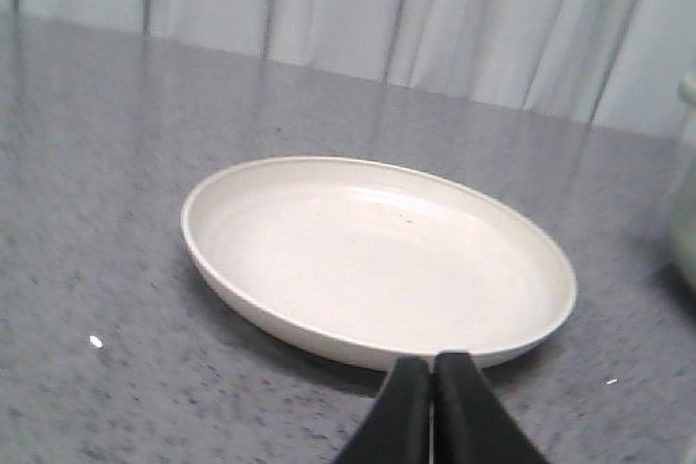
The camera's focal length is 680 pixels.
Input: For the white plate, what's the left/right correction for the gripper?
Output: Roughly 0.9 in to the left for the white plate.
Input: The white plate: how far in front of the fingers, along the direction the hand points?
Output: Still 9.2 in.
